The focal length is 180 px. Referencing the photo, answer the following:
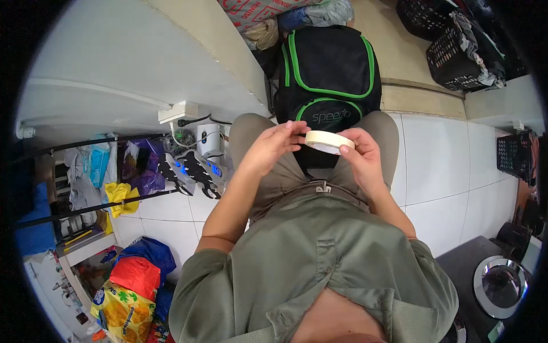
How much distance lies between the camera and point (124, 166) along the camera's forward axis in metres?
0.66

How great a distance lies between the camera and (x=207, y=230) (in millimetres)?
338

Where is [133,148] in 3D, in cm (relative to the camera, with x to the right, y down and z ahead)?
(-69.7, -12.0, 66.5)

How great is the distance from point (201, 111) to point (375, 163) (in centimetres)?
59.2

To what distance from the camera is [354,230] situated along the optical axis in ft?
0.74

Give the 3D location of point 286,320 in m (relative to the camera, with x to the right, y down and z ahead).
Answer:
(0.010, 0.141, 0.124)

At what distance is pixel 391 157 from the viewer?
1.279 ft

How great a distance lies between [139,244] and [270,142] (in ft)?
4.42

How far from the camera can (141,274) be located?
2.252 ft

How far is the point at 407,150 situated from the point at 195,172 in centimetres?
94.4

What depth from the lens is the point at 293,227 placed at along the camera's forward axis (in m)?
0.25

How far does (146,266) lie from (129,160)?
63.1 cm

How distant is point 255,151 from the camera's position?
0.30 metres

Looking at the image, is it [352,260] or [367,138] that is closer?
[352,260]

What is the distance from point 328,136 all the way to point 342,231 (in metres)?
0.15

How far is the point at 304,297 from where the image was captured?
0.470 ft

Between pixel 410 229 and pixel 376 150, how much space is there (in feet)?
0.68

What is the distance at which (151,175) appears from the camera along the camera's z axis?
726mm

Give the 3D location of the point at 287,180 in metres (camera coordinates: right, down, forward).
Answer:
(0.034, 0.022, 0.456)
